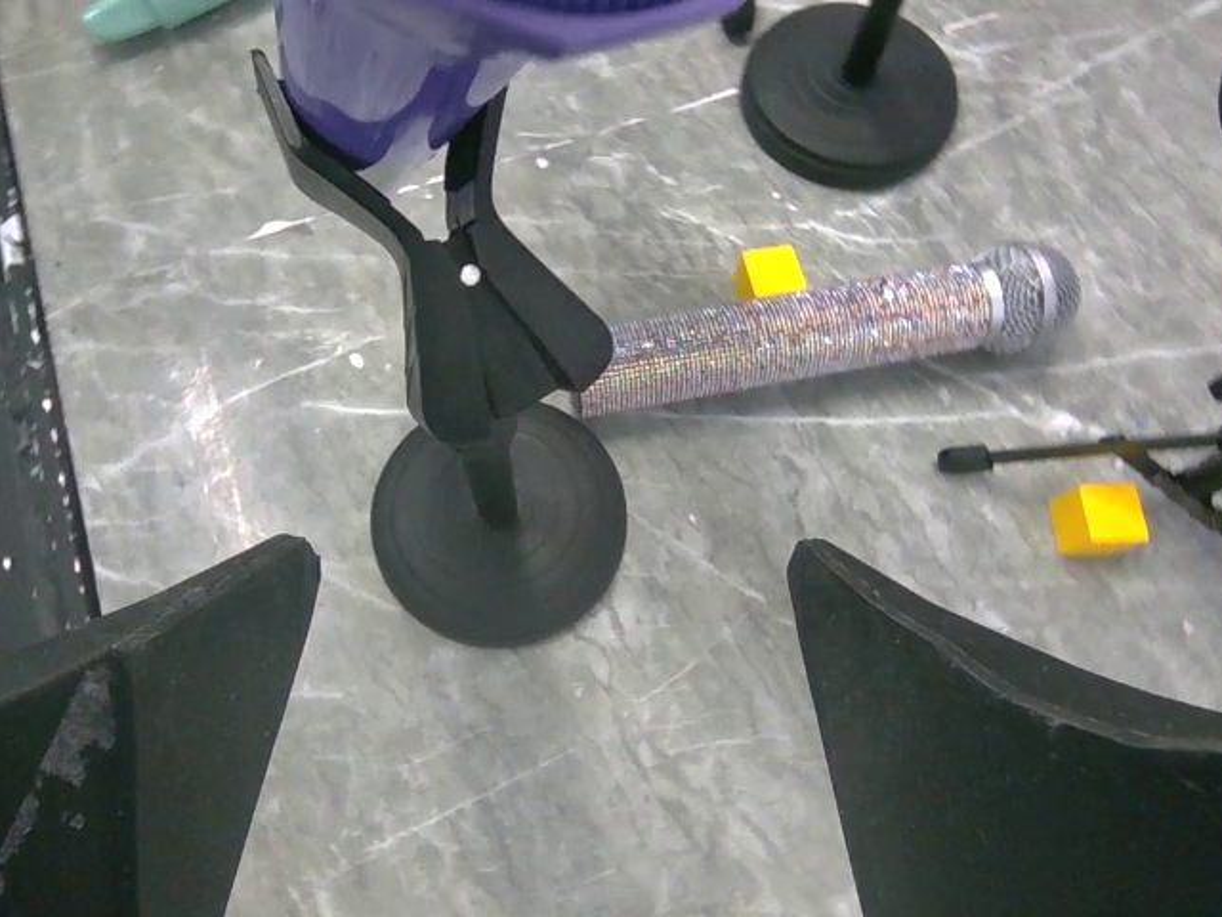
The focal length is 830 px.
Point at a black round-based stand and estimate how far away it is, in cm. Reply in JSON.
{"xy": [846, 113], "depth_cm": 42.6}
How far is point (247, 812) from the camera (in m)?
0.122
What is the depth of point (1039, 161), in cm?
43.8
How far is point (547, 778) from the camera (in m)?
0.329
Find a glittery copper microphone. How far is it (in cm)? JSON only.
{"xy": [988, 304], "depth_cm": 36.1}
